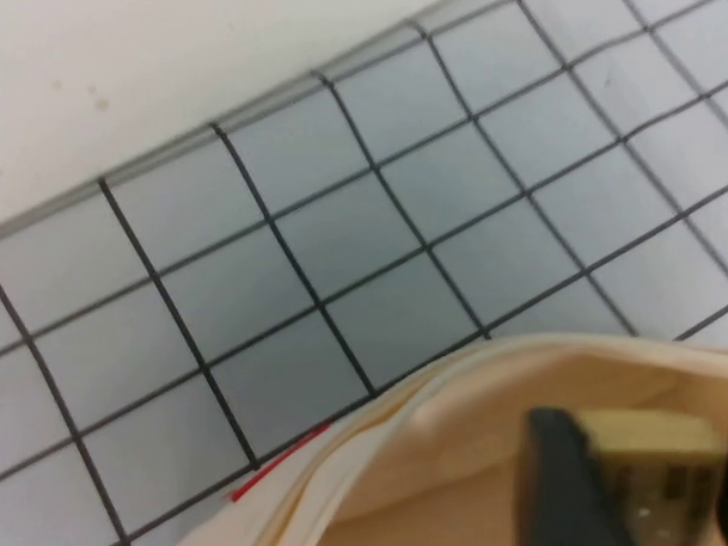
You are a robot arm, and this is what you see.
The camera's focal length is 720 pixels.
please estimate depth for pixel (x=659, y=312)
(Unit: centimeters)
29.0 centimeters
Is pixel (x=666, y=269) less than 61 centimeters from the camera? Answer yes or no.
yes
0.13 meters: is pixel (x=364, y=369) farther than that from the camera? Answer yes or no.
yes
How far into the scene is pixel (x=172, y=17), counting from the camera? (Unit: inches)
9.8 inches
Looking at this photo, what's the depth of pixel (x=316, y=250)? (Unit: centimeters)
29.4 centimeters
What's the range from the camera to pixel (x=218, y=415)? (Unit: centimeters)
26.8 centimeters
